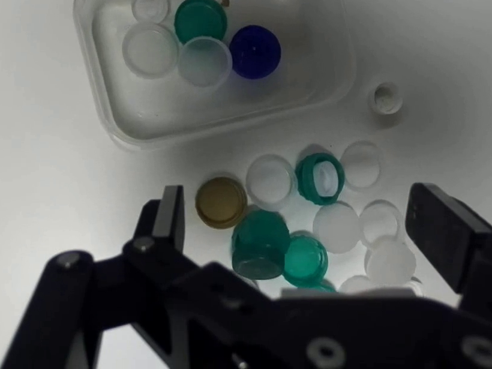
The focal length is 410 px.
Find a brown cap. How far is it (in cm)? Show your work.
Location: (221, 195)
Edge pixels: (195, 203), (246, 203)
Apparent span = 246 - 195 = 51 px
True span ≈ 4.0 cm
Distance from the camera = focal length × true span / apparent span = 410 × 4.0 / 51 = 32.2 cm
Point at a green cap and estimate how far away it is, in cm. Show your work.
Location: (200, 15)
Edge pixels: (174, 21), (226, 16)
Apparent span = √((226 - 174)² + (21 - 16)²) = 52 px
True span ≈ 4.0 cm
Distance from the camera = focal length × true span / apparent span = 410 × 4.0 / 52 = 31.5 cm
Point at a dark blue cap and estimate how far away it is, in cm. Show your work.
Location: (255, 48)
Edge pixels: (251, 25), (260, 78)
Apparent span = √((260 - 251)² + (78 - 25)²) = 54 px
True span ≈ 4.1 cm
Distance from the camera = focal length × true span / apparent span = 410 × 4.1 / 54 = 31.1 cm
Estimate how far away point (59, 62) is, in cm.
30.1
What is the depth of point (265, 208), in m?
0.326
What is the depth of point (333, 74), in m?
0.343
